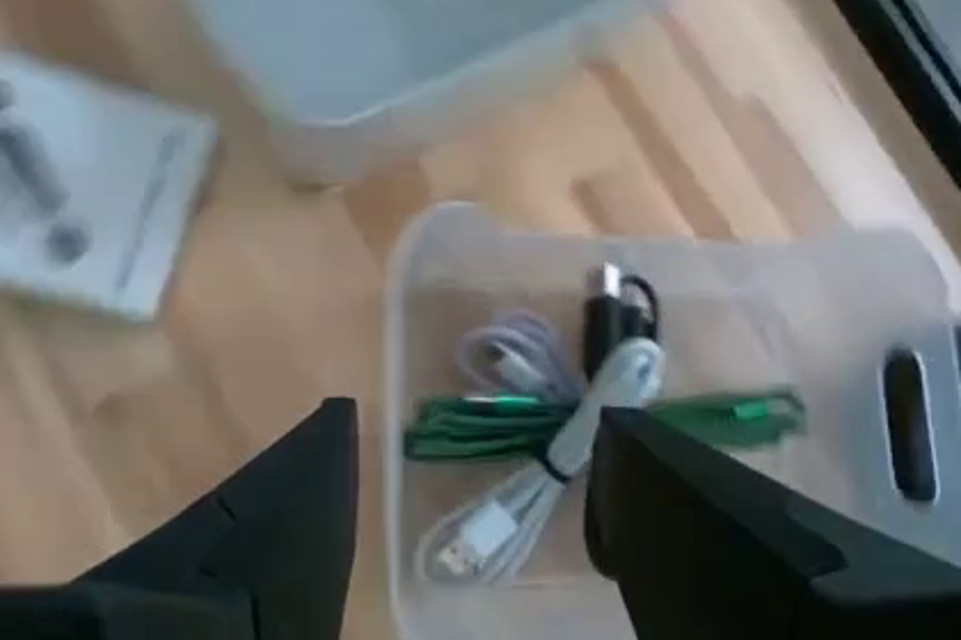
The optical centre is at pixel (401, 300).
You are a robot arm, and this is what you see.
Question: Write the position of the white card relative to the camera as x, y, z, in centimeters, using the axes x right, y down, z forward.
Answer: [-14.2, -4.2, 26.8]

